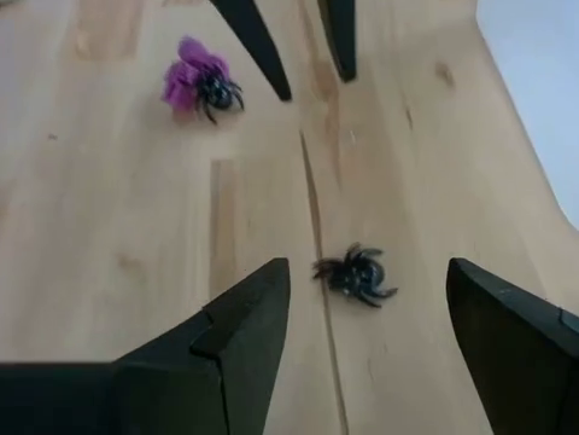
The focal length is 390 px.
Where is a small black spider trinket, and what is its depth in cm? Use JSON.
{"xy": [355, 276], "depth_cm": 15.5}
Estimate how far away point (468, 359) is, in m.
0.095
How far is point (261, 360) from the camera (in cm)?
7.8
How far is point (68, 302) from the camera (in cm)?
14.9
